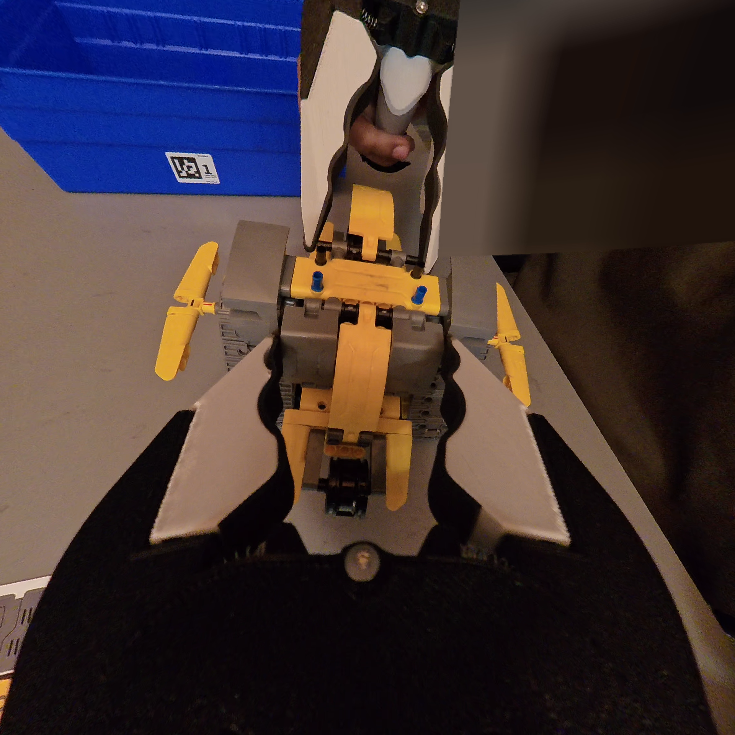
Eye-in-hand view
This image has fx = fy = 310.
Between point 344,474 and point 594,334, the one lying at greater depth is point 594,334.
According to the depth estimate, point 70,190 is 12 inches from the camera.
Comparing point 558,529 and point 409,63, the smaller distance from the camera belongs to point 558,529.
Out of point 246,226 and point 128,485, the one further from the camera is point 246,226.
